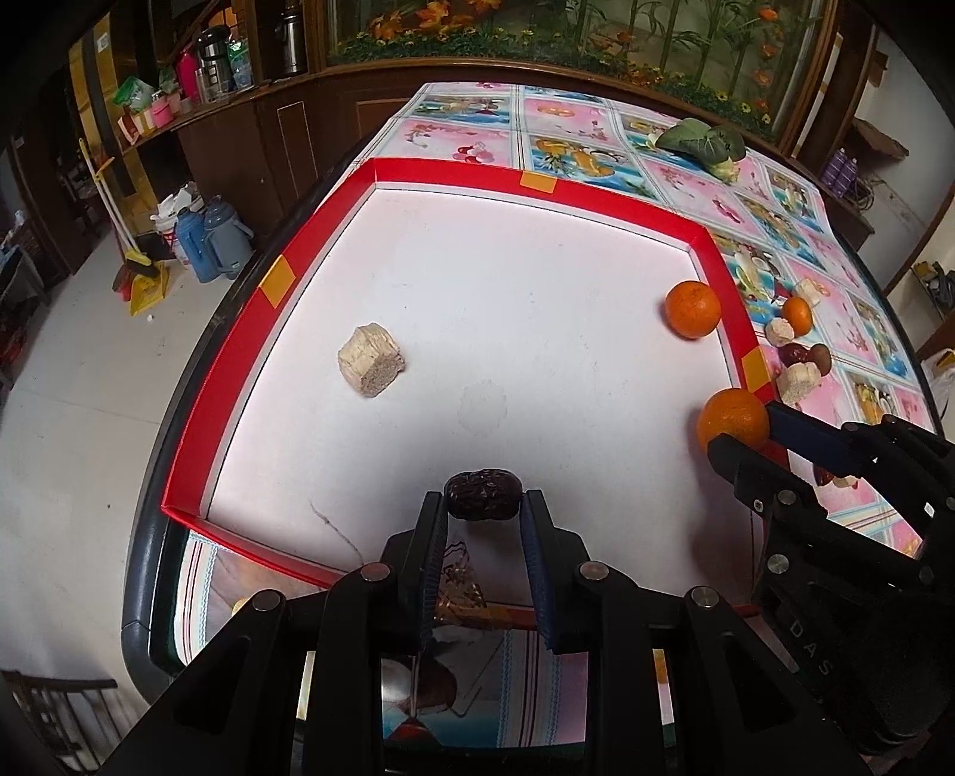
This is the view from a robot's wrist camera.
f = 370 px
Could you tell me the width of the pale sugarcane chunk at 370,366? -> 2.6 cm.
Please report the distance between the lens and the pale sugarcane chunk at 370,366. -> 13.8 cm.
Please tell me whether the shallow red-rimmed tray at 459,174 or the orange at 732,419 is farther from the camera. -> The shallow red-rimmed tray.
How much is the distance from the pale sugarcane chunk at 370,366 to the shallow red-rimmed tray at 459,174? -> 17.6 cm.
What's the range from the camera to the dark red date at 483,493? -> 11.9 cm.
